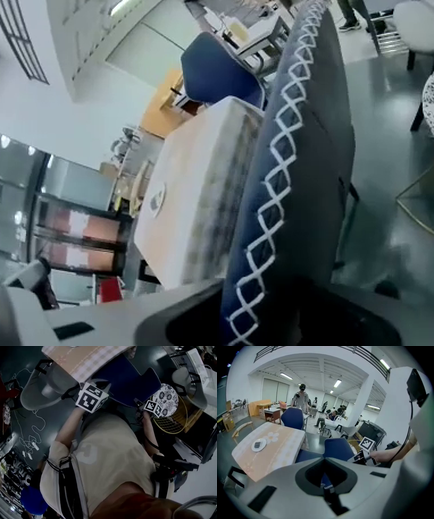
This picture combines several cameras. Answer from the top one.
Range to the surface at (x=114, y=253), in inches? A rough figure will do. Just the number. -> 163
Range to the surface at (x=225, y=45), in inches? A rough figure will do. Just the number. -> 27
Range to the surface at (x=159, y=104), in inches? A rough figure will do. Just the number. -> 172
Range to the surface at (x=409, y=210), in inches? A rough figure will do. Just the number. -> 16
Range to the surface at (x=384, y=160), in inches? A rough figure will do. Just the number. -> 22
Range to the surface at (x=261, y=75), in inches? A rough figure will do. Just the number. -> 59
